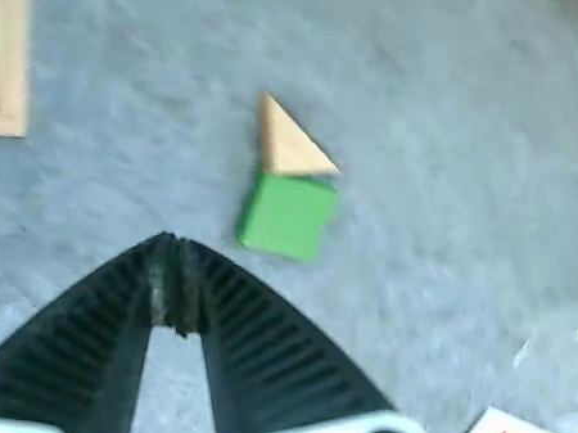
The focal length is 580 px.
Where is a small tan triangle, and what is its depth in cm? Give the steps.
Position in the image: (293, 149)
Opposite edges: (262, 170), (303, 131)
Apparent size = sqrt((303 - 262)**2 + (170 - 131)**2) = 57 px
Real size ~ 2.5 cm
Distance from the camera = focal length * real size / apparent size = 580 * 2.5 / 57 = 25.4 cm
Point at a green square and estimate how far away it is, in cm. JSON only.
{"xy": [289, 212], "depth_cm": 25.4}
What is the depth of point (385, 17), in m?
0.25
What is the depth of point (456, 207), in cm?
27.4
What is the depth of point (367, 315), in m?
0.28
